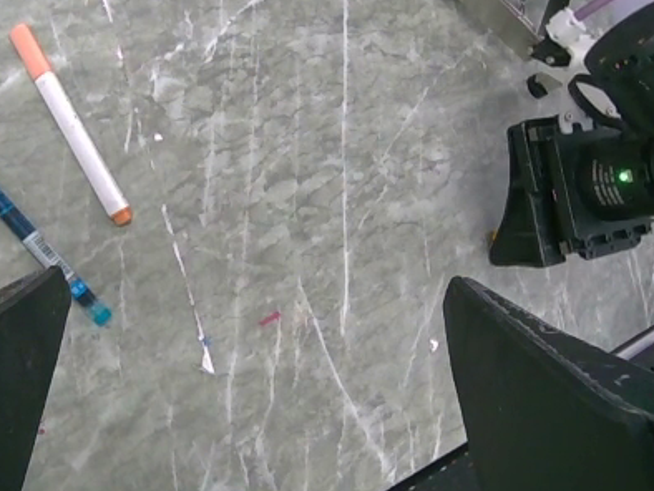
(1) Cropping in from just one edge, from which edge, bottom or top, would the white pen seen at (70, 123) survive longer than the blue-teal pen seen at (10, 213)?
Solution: bottom
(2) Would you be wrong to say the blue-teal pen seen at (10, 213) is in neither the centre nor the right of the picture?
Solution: no
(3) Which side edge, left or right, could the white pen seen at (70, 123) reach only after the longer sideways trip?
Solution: right
